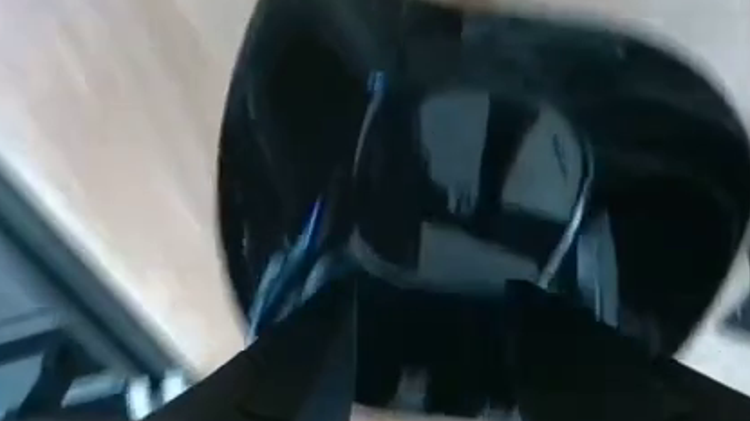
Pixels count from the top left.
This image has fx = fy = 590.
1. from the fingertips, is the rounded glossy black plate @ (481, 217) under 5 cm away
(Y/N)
Y
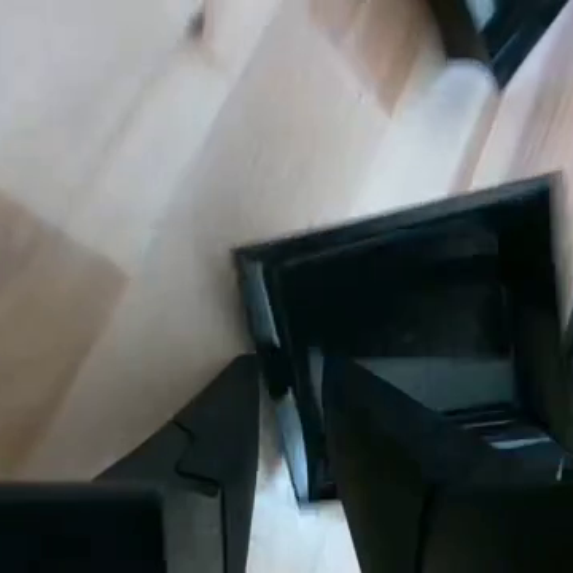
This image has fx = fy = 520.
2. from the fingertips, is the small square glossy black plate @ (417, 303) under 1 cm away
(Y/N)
N
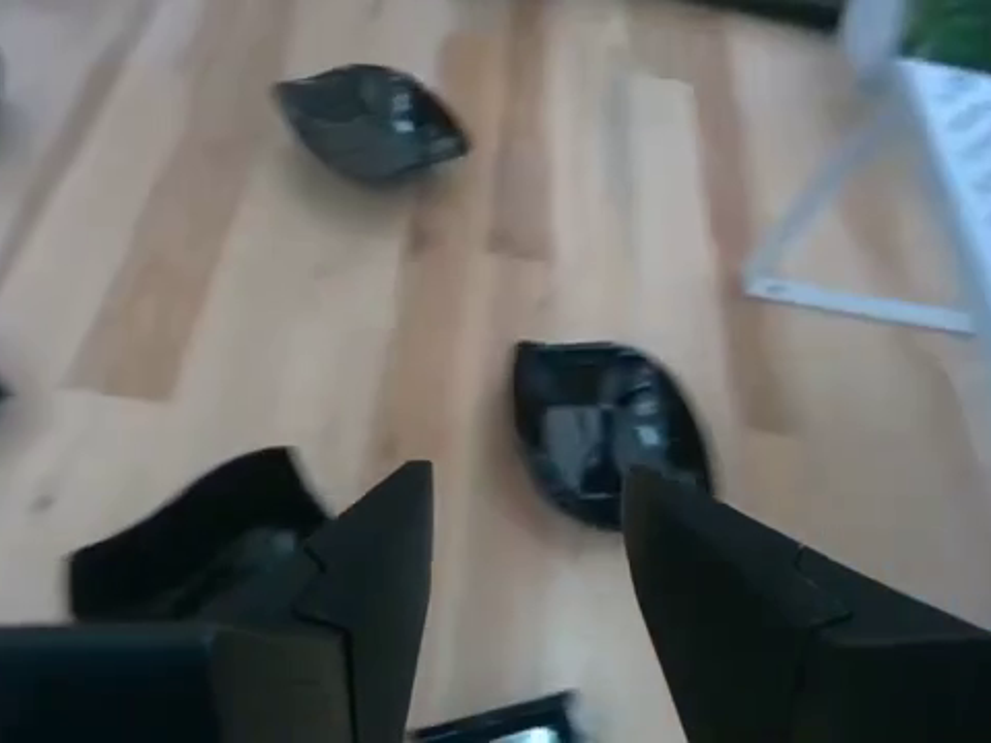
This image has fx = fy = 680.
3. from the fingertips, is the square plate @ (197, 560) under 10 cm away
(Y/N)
N
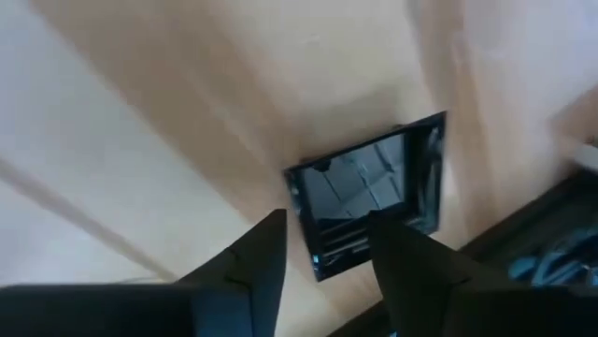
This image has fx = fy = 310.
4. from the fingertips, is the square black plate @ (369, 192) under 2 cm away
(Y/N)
N
